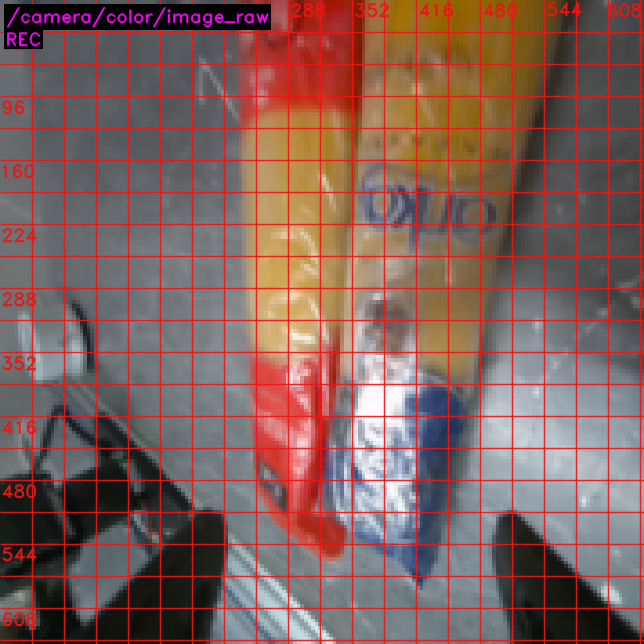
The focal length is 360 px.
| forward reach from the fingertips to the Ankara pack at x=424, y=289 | 6.4 centimeters. |
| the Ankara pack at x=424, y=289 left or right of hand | Right. |
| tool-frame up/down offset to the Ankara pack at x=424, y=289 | 3.7 centimeters up. |
